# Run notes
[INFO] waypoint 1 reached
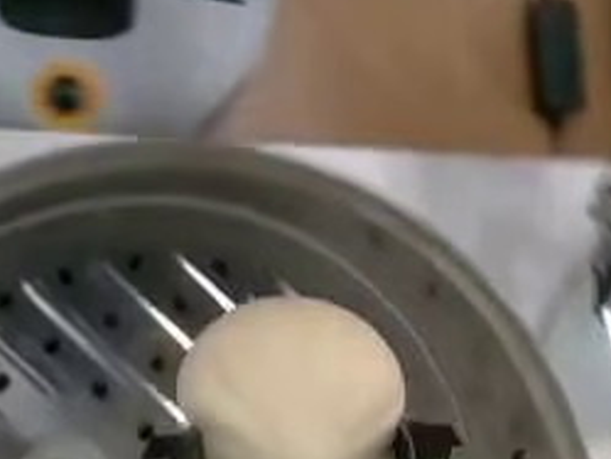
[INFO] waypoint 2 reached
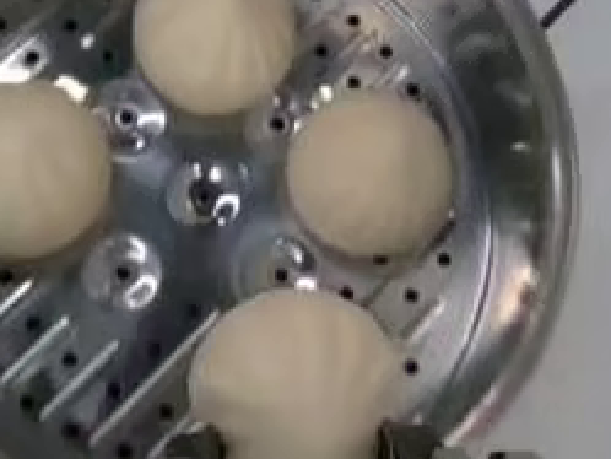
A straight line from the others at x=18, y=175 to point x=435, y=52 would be 8.1 in long.
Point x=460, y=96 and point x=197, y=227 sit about 5.5 in from each other.
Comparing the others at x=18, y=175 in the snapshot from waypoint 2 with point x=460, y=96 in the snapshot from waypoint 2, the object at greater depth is point x=460, y=96 in the snapshot from waypoint 2.
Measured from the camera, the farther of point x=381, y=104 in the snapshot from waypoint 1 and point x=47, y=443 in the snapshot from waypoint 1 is point x=381, y=104 in the snapshot from waypoint 1.
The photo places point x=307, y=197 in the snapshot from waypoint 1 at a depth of 11.1 in.
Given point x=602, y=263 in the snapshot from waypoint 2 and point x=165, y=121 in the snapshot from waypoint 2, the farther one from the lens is point x=602, y=263 in the snapshot from waypoint 2.
